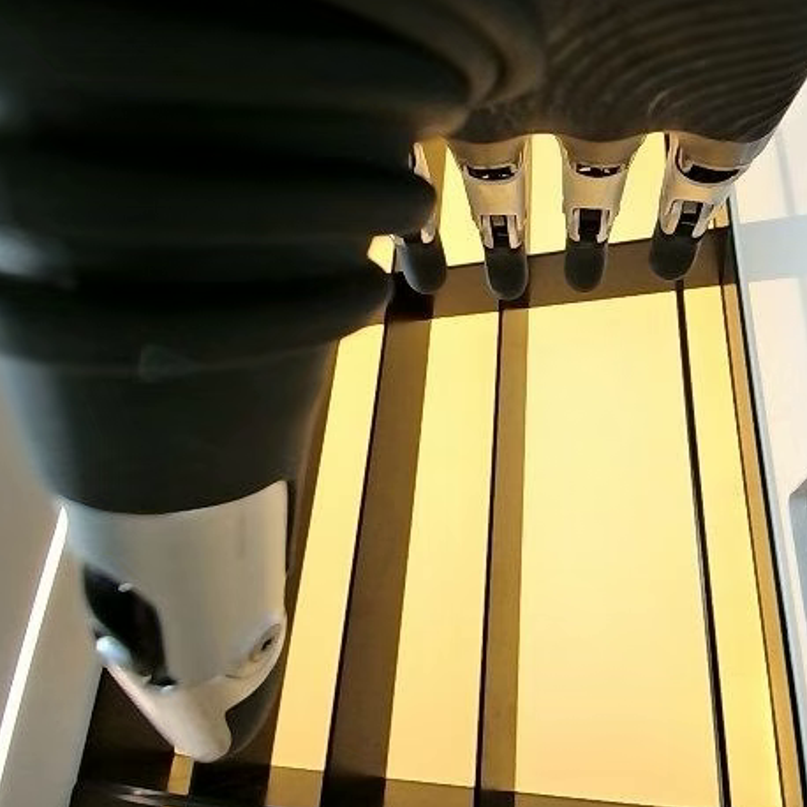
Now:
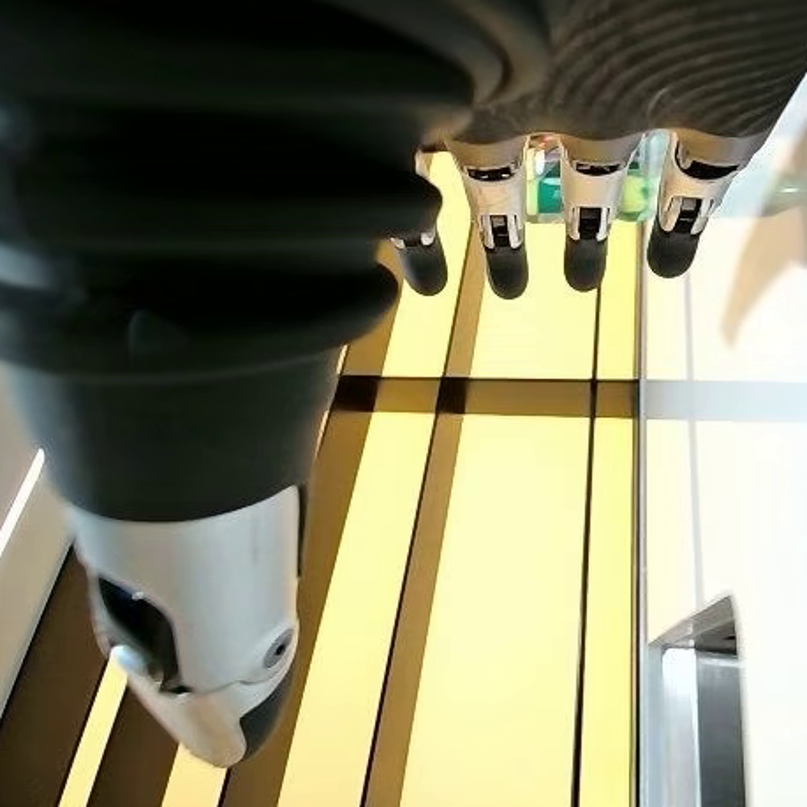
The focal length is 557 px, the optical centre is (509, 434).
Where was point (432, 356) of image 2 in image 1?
hidden
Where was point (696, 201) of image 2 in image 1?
on the gripper
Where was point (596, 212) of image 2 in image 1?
on the gripper
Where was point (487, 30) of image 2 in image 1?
on the gripper
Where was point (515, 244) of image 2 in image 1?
on the gripper
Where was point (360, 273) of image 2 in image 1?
on the gripper
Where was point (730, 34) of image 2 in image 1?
on the gripper
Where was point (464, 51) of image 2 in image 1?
on the gripper
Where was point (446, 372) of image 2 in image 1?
hidden
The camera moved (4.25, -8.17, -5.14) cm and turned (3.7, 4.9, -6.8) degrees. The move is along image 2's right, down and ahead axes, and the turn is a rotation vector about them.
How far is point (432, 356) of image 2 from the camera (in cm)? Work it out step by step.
In image 1: hidden, so can't triangulate
Depth ≈ 74.5 cm
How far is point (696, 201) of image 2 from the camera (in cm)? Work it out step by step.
In image 1: it moves with the camera, so can't triangulate
Depth ≈ 12.1 cm
